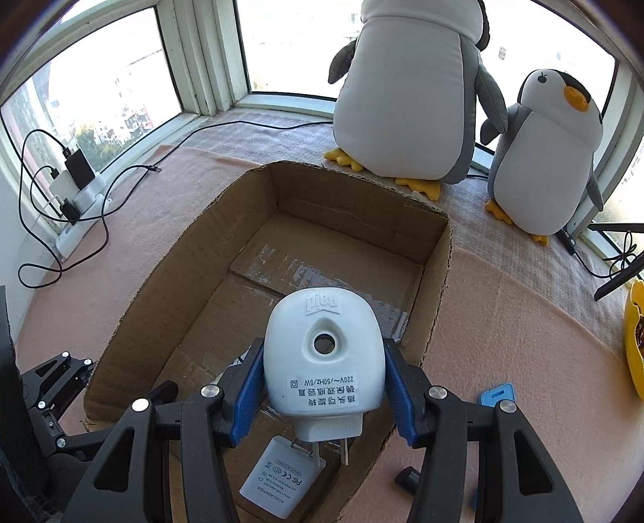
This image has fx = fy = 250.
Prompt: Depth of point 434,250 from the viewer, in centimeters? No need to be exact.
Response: It's roughly 18 centimeters from the lens.

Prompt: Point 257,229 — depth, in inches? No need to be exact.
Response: Around 9 inches.

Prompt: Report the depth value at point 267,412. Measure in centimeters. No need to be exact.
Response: It's roughly 15 centimeters from the lens.

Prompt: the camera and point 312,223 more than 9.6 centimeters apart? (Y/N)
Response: Y

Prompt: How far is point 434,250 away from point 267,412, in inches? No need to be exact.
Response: That's roughly 7 inches.

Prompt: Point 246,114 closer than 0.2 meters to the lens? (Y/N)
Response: N

